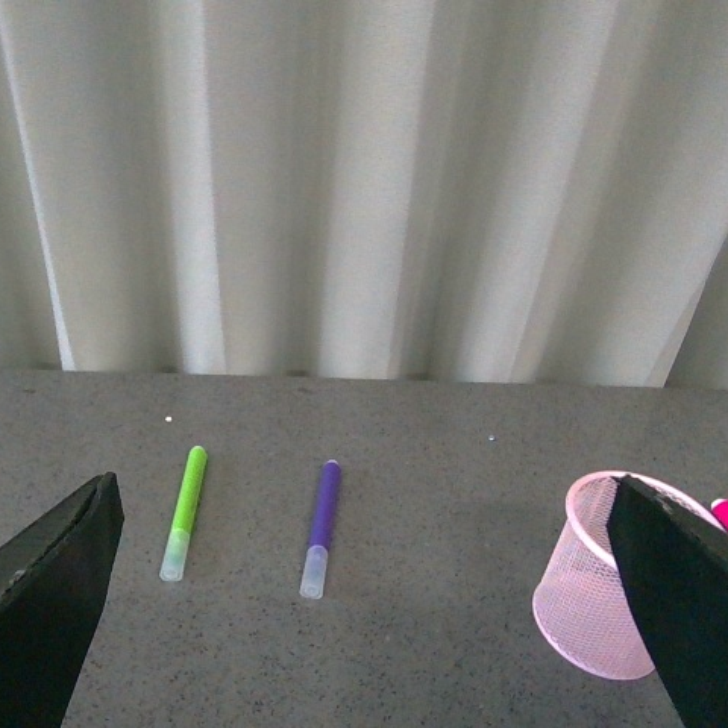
Prompt: how do i move the hand so it points straight at the purple pen at <313, 577>, left/right and up/down
No need to be exact.
Response: left by 0.00 m / down by 0.26 m

Prompt: What's the depth to the purple pen at <313, 577>? No need to be exact.
Response: 0.42 m

